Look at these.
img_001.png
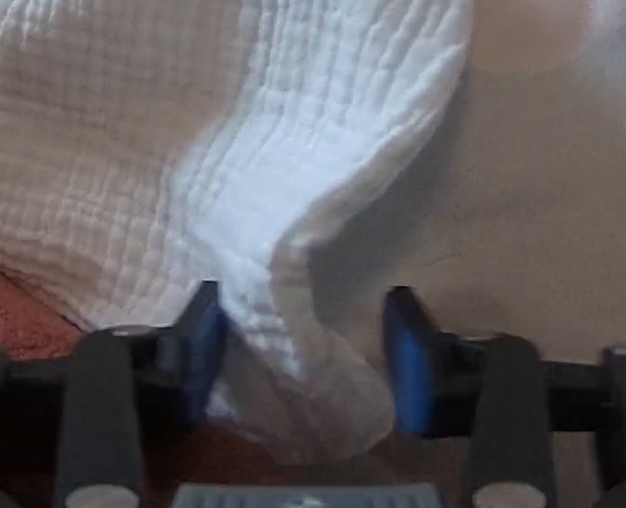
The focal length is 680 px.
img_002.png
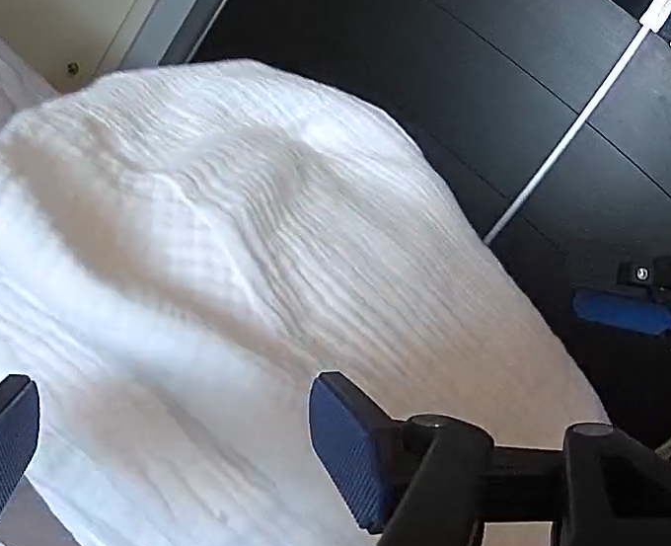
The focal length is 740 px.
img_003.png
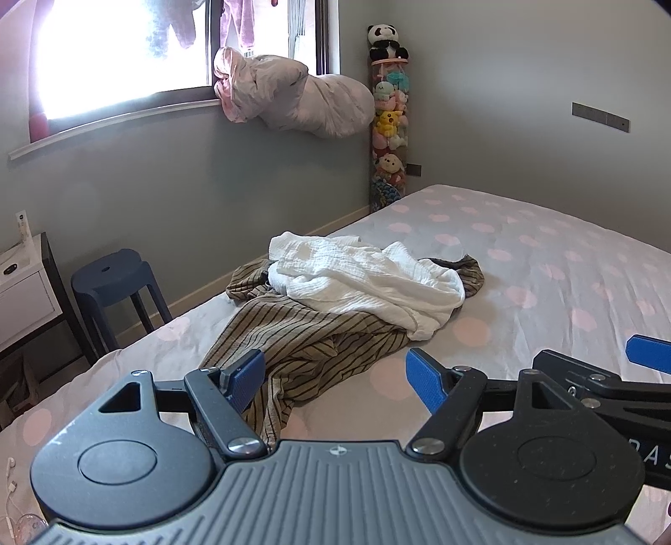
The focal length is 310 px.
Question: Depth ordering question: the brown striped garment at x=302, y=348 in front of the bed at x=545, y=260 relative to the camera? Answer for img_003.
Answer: yes

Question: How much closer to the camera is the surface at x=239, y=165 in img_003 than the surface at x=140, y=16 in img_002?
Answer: 36.2 centimeters

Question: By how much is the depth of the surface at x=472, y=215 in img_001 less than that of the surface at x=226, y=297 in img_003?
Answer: 42.6 centimeters

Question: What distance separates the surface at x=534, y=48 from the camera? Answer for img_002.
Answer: 147.6 centimeters

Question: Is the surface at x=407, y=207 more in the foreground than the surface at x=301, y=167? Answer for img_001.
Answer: no

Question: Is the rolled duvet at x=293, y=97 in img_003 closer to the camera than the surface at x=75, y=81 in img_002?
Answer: yes

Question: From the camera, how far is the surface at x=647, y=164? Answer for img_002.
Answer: 143.4 centimeters

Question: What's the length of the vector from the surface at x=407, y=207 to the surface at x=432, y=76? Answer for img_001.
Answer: 4.9 centimeters

